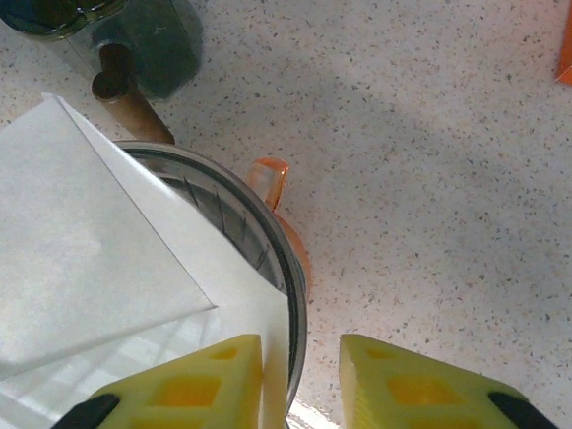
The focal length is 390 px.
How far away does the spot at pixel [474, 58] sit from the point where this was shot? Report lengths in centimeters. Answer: Approximately 27.3 centimeters.
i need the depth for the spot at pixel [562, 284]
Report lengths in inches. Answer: Approximately 10.1 inches.
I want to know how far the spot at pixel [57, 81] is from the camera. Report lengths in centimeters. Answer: Approximately 29.5 centimeters.
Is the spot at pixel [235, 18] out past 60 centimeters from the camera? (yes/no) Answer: No.
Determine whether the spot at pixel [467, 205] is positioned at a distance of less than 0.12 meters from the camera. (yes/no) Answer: No.
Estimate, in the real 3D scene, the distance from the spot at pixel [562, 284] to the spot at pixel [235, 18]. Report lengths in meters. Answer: Approximately 0.301 meters.
